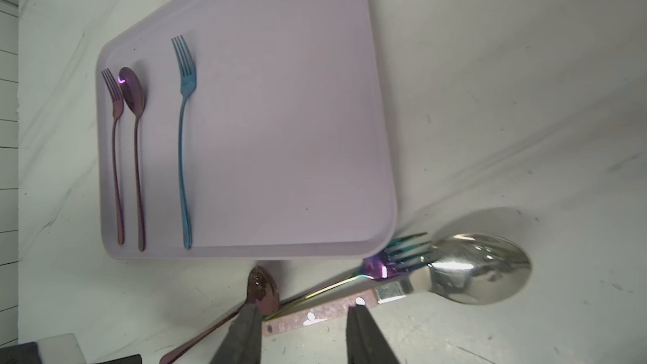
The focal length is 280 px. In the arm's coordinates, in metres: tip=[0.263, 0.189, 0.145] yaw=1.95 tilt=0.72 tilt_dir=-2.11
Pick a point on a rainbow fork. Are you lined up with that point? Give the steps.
Rainbow fork: at (377, 267)
Going straight down, the gripper lands at: (388, 249)
Offset right in the picture ≈ -0.008 m
Offset up in the picture ≈ -0.013 m
Picture right, in the arm's axes = (cos(yaw), sin(yaw)) = (cos(1.95), sin(1.95)) = (-0.370, 0.929)
Picture up, in the arm's axes = (-sin(yaw), cos(yaw)) = (-0.929, -0.370)
Move = offset right × picture right + offset up × picture up = -0.008 × (-0.370, 0.929) + (-0.013) × (-0.929, -0.370) = (0.015, -0.003) m
Goal = tip + move = (0.263, 0.189) + (0.015, -0.003) = (0.278, 0.186) m
Distance to move = √(0.015² + (-0.003)²) = 0.015 m
Lined up (within 0.02 m)? 0.015 < 0.02, so yes
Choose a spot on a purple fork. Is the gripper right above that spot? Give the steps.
Purple fork: at (112, 83)
Going straight down, the gripper lands at: (388, 249)
Offset right in the picture ≈ -0.371 m
Offset up in the picture ≈ 0.173 m
Picture right, in the arm's axes = (cos(yaw), sin(yaw)) = (cos(1.95), sin(1.95)) = (-0.370, 0.929)
Picture up, in the arm's axes = (-sin(yaw), cos(yaw)) = (-0.929, -0.370)
Move = offset right × picture right + offset up × picture up = -0.371 × (-0.370, 0.929) + 0.173 × (-0.929, -0.370) = (-0.023, -0.409) m
Goal = tip + move = (0.263, 0.189) + (-0.023, -0.409) = (0.240, -0.220) m
Distance to move = √((-0.023)² + (-0.409)²) = 0.410 m
Lined up (within 0.02 m)? 0.410 ≥ 0.02, so no
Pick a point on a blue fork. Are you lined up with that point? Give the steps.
Blue fork: at (187, 83)
Going straight down, the gripper lands at: (388, 249)
Offset right in the picture ≈ -0.220 m
Offset up in the picture ≈ 0.149 m
Picture right, in the arm's axes = (cos(yaw), sin(yaw)) = (cos(1.95), sin(1.95)) = (-0.370, 0.929)
Picture up, in the arm's axes = (-sin(yaw), cos(yaw)) = (-0.929, -0.370)
Move = offset right × picture right + offset up × picture up = -0.220 × (-0.370, 0.929) + 0.149 × (-0.929, -0.370) = (-0.057, -0.260) m
Goal = tip + move = (0.263, 0.189) + (-0.057, -0.260) = (0.206, -0.071) m
Distance to move = √((-0.057)² + (-0.260)²) = 0.266 m
Lined up (within 0.02 m)? 0.266 ≥ 0.02, so no
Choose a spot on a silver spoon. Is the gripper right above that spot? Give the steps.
Silver spoon: at (476, 268)
Going straight down, the gripper lands at: (388, 249)
Offset right in the picture ≈ 0.054 m
Offset up in the picture ≈ -0.001 m
Picture right, in the arm's axes = (cos(yaw), sin(yaw)) = (cos(1.95), sin(1.95)) = (-0.370, 0.929)
Picture up, in the arm's axes = (-sin(yaw), cos(yaw)) = (-0.929, -0.370)
Move = offset right × picture right + offset up × picture up = 0.054 × (-0.370, 0.929) + (-0.001) × (-0.929, -0.370) = (-0.019, 0.051) m
Goal = tip + move = (0.263, 0.189) + (-0.019, 0.051) = (0.244, 0.240) m
Distance to move = √((-0.019)² + 0.051²) = 0.054 m
Lined up (within 0.02 m)? 0.054 ≥ 0.02, so no
